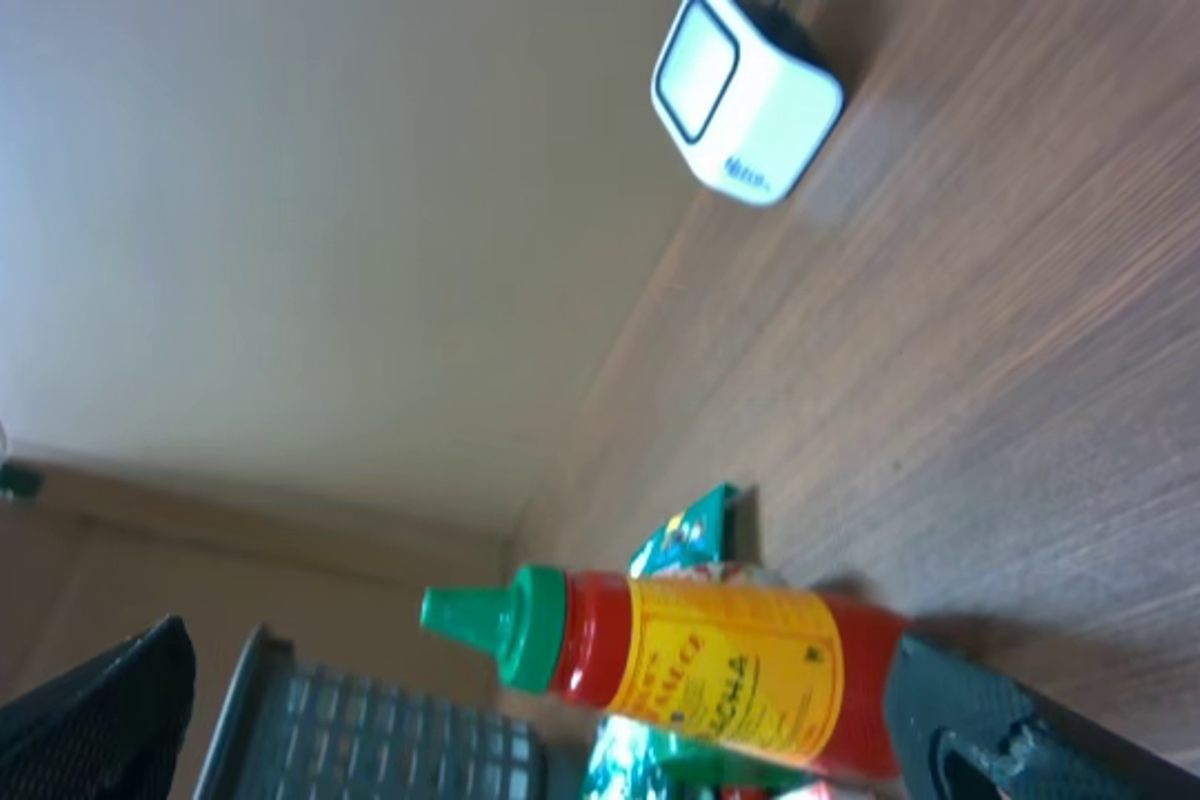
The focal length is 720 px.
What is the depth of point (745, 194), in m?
0.467
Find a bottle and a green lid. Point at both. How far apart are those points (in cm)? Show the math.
Bottle: pixel (741, 665), depth ≈ 22.3 cm
Green lid: pixel (505, 621), depth ≈ 22.9 cm
Offset across the image ≈ 7.4 cm
Depth offset = 22.9 - 22.3 = 0.6 cm
Total distance = √(offset across the image² + depth offset²) = √(7.4² + 0.6²) = 7.4 cm
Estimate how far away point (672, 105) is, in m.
0.493
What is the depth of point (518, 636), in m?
0.223
